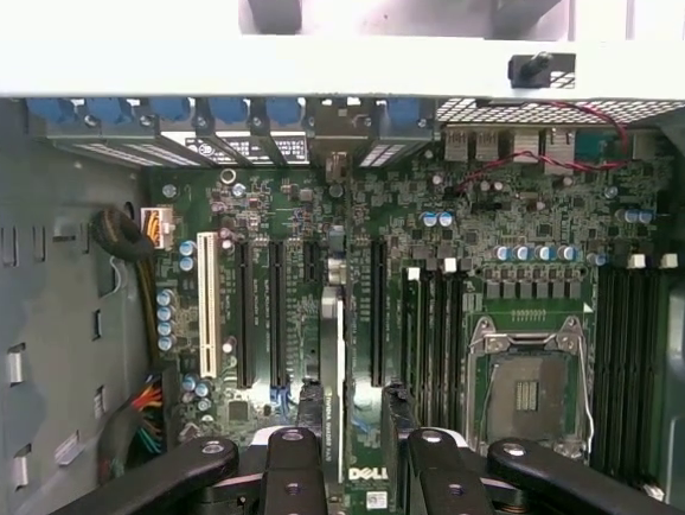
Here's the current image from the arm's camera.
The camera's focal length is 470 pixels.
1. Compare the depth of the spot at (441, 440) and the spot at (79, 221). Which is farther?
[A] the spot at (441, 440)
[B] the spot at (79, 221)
[B]
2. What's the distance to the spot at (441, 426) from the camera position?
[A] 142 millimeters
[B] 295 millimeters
[B]
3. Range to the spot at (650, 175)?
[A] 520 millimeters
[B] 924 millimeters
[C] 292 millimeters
[C]
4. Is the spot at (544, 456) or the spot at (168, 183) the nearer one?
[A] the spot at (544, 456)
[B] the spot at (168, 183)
[A]
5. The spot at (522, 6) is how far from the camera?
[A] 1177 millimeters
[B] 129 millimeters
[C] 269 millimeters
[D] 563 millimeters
[C]
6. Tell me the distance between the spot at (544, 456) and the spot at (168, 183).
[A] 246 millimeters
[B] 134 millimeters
[A]
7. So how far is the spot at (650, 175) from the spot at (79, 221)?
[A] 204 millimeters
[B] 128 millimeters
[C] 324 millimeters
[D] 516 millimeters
[C]
